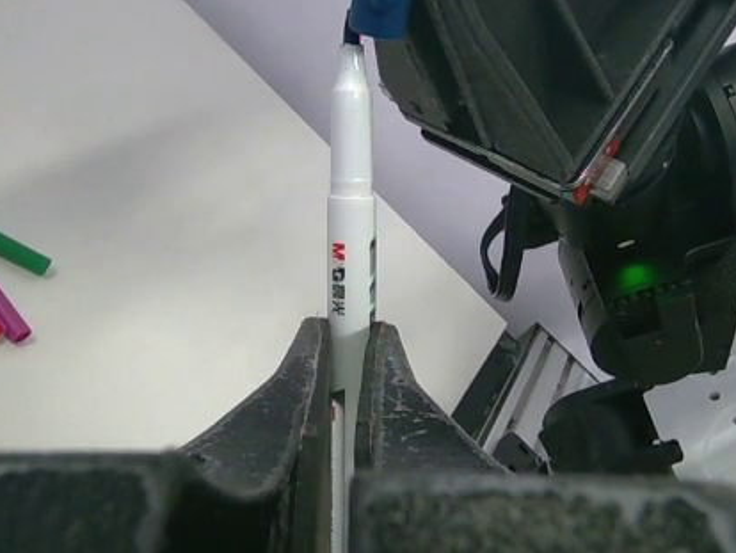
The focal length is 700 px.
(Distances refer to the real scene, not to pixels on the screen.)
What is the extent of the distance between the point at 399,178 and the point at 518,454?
1.027ft

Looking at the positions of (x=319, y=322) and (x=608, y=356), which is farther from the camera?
(x=608, y=356)

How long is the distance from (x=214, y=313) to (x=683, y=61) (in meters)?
0.347

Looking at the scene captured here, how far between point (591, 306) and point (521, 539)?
0.914 ft

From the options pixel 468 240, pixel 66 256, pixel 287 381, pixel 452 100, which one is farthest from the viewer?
pixel 468 240

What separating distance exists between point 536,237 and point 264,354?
0.238 meters

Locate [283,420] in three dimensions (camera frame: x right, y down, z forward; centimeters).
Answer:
(-1.2, 2.0, 9.7)

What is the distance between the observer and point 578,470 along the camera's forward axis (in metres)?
0.402

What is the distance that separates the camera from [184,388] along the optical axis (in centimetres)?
41.5

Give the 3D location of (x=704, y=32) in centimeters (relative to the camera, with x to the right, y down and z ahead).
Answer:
(9.5, -6.9, 19.2)

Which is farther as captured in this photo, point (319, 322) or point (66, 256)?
point (66, 256)

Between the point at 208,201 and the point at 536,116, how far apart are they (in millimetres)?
414

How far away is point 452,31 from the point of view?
5.19 inches

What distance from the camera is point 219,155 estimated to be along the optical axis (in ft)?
1.938

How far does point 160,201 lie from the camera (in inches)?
19.95

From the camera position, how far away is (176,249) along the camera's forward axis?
19.13 inches

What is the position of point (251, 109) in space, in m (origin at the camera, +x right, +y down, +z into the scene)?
(-0.112, -0.161, 0.671)

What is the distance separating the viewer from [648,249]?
0.935ft

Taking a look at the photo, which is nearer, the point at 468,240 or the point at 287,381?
the point at 287,381

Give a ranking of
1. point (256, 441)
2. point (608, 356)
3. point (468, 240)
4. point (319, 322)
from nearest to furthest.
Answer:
point (256, 441) → point (319, 322) → point (608, 356) → point (468, 240)

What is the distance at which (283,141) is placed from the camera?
67.2cm

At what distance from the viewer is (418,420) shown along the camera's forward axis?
0.097m
